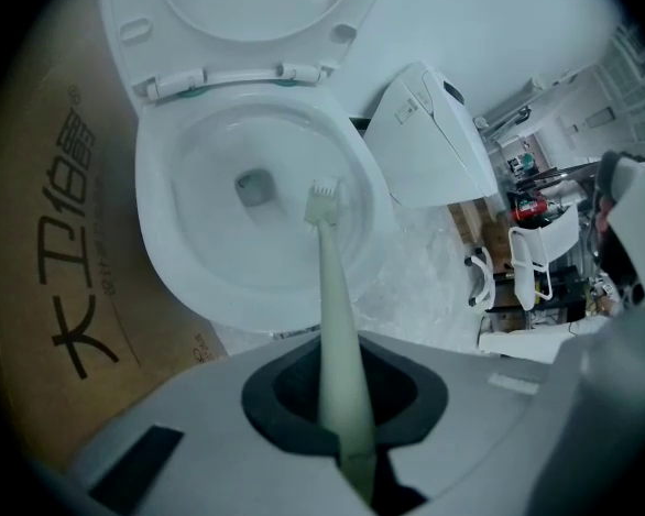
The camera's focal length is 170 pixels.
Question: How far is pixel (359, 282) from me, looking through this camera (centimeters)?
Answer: 21.6

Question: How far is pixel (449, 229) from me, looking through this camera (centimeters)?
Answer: 100.6

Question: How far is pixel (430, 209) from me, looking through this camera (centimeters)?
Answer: 95.1

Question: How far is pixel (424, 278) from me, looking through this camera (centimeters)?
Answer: 82.0

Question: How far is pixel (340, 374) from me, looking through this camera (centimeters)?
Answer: 6.7

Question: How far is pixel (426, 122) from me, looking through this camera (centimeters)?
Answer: 44.7

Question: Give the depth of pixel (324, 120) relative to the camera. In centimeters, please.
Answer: 25.7

